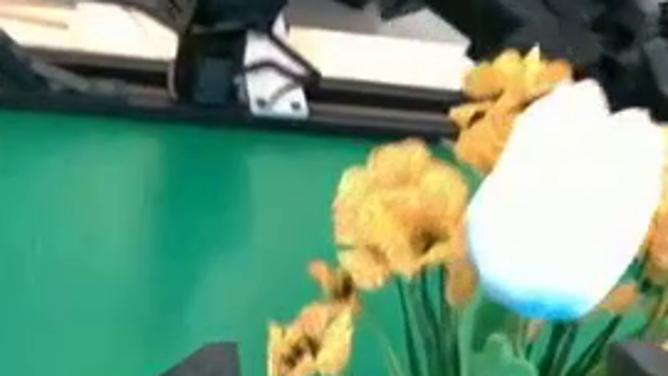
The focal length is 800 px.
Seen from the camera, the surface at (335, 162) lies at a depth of 67.7 centimeters.
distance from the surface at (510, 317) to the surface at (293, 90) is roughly 52.1 centimeters
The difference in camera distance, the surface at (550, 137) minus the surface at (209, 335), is -34.7 centimeters.
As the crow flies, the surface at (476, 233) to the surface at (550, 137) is 2.5 centimeters.
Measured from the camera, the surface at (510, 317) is 19.9 centimeters away.
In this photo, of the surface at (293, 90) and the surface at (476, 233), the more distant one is the surface at (293, 90).
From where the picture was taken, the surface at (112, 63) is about 68.9 centimeters away.
